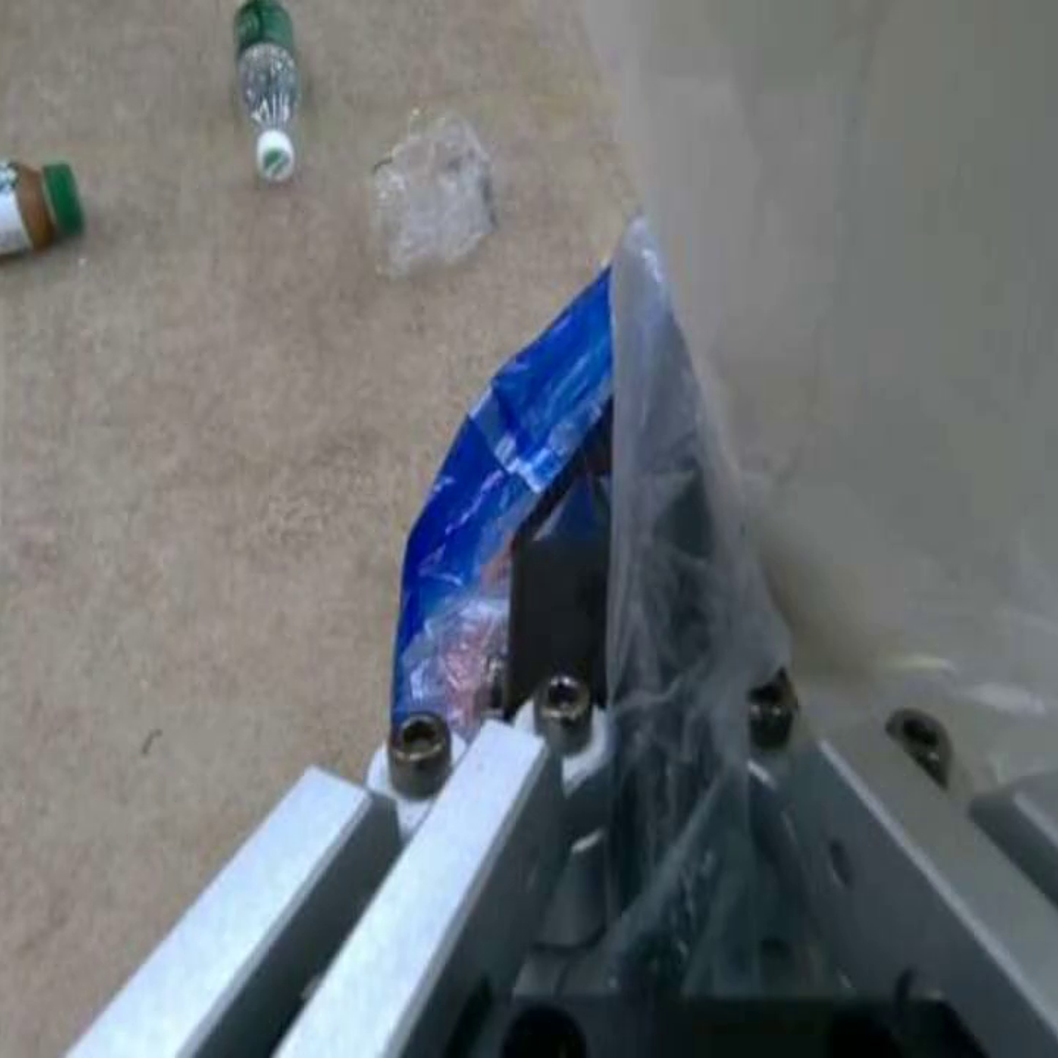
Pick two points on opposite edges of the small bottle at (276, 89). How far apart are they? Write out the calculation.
True size: about 5.6 cm
Edge pixels: (239, 93), (299, 88)
Size in the image = sqrt((299 - 239)^2 + (93 - 88)^2) = 60 px
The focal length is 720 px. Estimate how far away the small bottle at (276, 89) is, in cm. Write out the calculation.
Depth = focal length * true size / size in the image = 720 * 5.6 / 60 = 67.2 cm
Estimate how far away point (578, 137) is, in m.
0.795
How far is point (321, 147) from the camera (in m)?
0.723
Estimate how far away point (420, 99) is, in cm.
78.2
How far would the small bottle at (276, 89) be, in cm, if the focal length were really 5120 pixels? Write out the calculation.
Depth = focal length * true size / size in the image = 5120 * 5.6 / 60 = 477.9 cm
